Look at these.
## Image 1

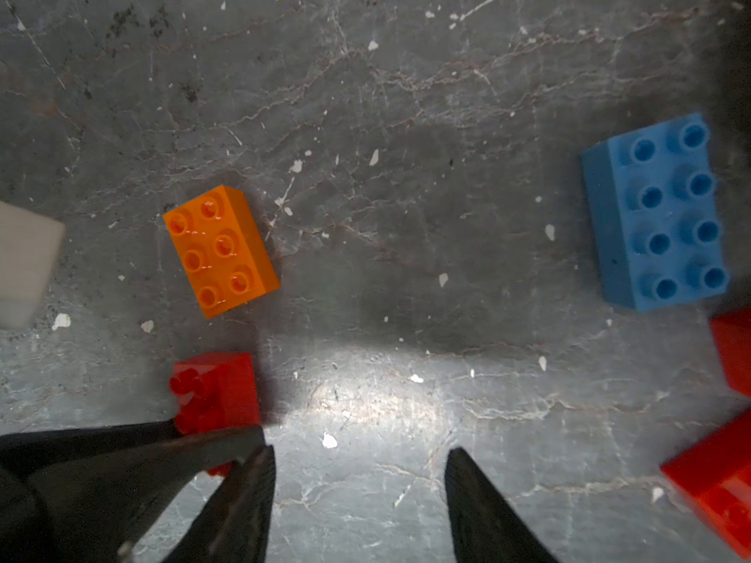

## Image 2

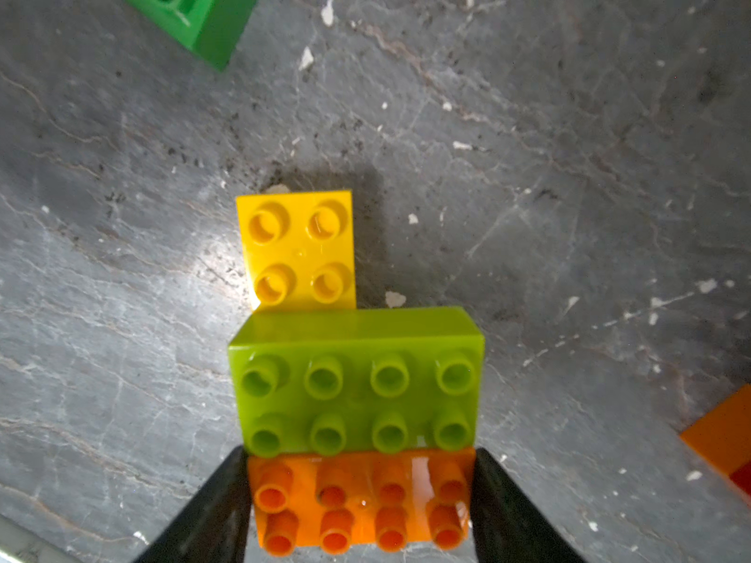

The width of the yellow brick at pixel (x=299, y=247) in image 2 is 31 millimetres.
